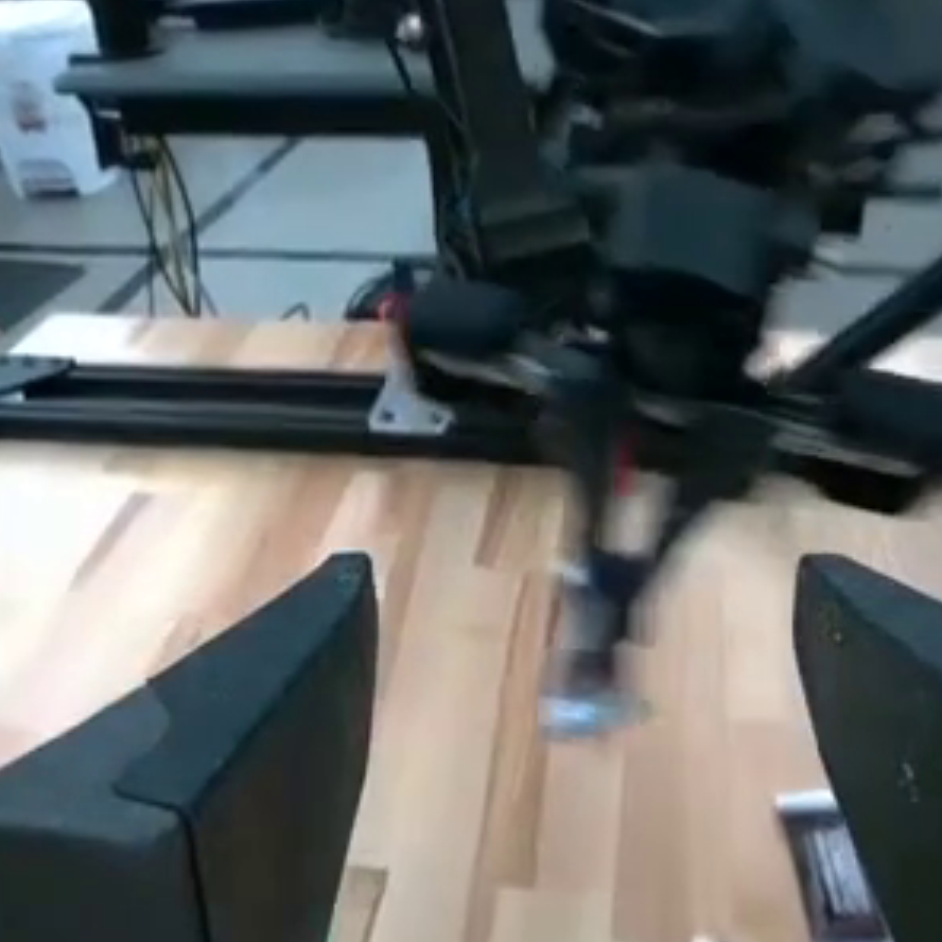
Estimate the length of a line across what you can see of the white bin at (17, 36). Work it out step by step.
Real size ≈ 63.4 cm
Edges: (15, 1), (46, 192)
Apparent size = √((46 − 15)² + (192 − 1)²) = 193 px
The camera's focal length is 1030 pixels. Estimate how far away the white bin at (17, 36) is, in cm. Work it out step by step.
Distance from the camera = focal length × real size / apparent size = 1030 × 63.4 / 193 = 338.4 cm
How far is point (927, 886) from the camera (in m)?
0.080
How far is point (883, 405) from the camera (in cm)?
32.6
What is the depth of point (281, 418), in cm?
66.6
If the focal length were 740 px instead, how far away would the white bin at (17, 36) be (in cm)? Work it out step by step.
Distance from the camera = focal length × real size / apparent size = 740 × 63.4 / 193 = 243.1 cm
